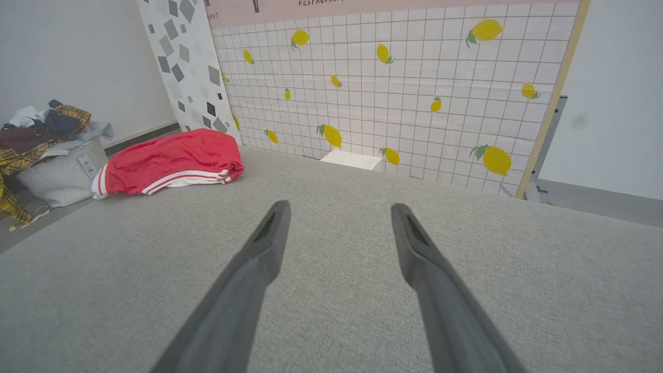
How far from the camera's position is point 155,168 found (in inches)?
17.61

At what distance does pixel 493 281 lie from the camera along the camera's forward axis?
0.240m

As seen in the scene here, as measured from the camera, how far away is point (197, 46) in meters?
1.181

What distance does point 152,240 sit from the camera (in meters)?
0.329

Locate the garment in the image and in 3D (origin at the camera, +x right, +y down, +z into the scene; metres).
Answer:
(169,160), at (-0.294, -0.044, 0.457)

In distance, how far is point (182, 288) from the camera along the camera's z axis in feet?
0.861

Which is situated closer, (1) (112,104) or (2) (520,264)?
(2) (520,264)

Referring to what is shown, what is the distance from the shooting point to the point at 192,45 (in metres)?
1.195

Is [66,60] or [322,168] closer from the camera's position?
[322,168]

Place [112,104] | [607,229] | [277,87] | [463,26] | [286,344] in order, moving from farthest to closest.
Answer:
[112,104] > [277,87] > [463,26] > [607,229] > [286,344]

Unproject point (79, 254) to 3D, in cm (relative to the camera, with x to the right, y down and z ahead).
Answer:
(-33.7, 9.3, 32.6)

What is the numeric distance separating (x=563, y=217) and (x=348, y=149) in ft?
2.578

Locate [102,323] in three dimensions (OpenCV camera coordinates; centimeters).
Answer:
(-22.6, 13.7, 23.9)

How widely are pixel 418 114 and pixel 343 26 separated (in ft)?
1.236

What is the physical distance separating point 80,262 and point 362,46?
2.820ft

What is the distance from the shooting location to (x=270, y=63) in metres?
1.035

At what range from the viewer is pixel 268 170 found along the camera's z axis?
476 mm

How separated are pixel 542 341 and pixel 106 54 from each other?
2.225m
